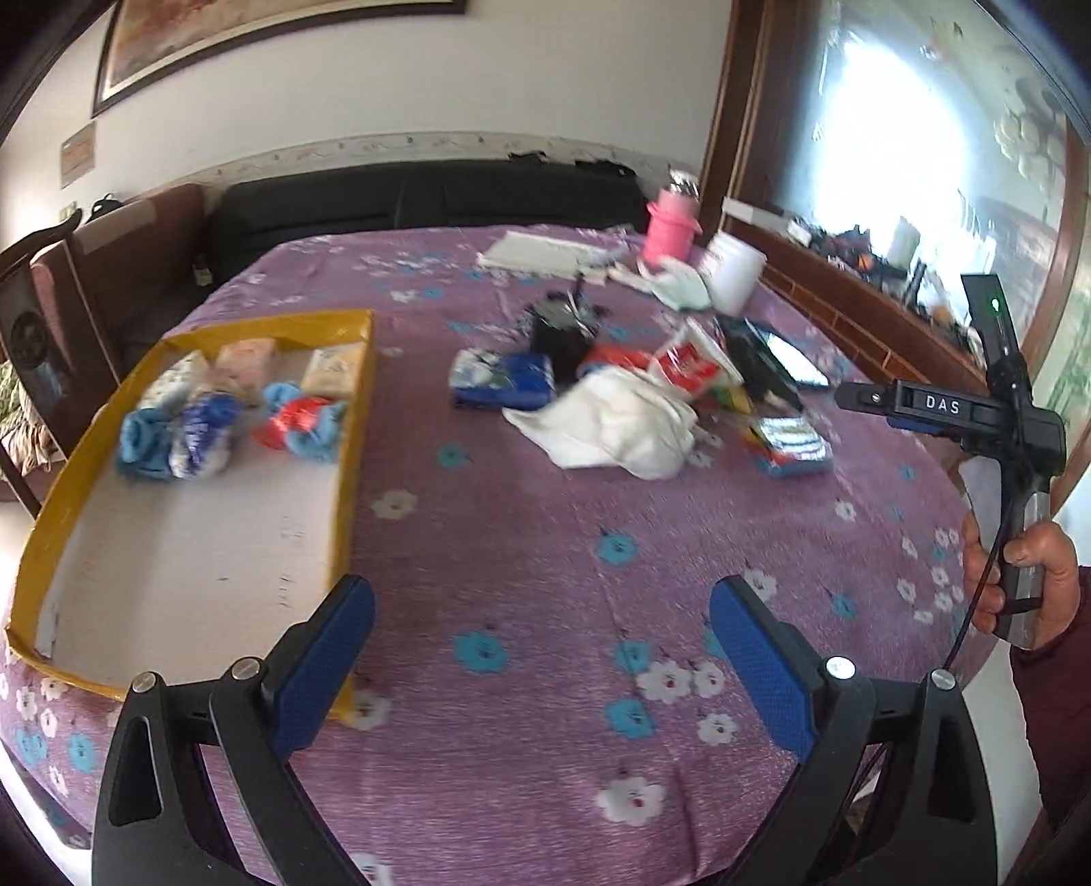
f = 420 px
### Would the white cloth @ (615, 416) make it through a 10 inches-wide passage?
Yes

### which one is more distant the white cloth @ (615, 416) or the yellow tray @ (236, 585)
In this photo, of the white cloth @ (615, 416) and the yellow tray @ (236, 585), the more distant one is the white cloth.

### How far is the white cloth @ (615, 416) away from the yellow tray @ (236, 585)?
In the real scene, the white cloth @ (615, 416) and the yellow tray @ (236, 585) are separated by 9.5 inches, point to point.

